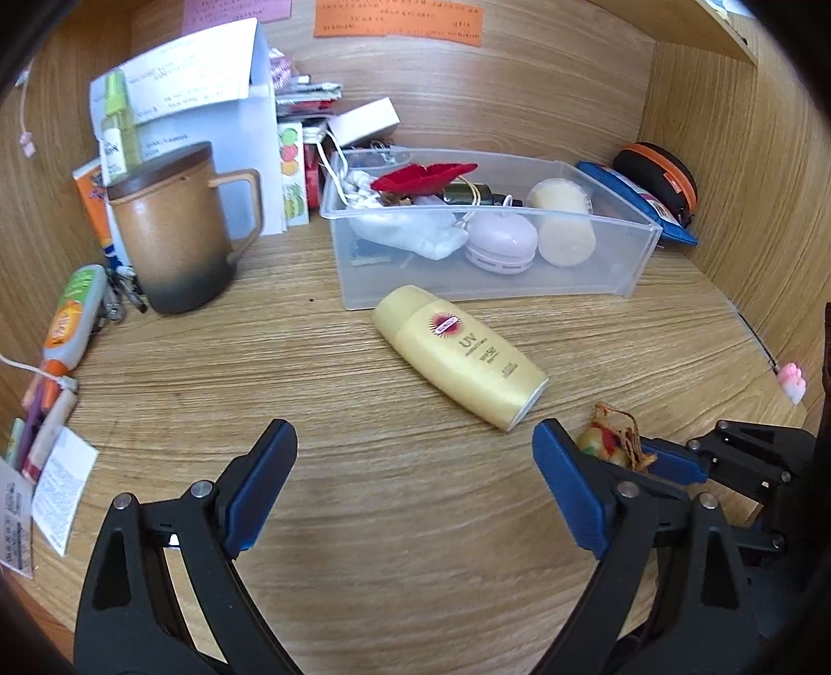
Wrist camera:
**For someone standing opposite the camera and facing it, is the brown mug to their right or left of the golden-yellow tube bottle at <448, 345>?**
Right

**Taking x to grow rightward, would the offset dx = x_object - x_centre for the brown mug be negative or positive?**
Negative

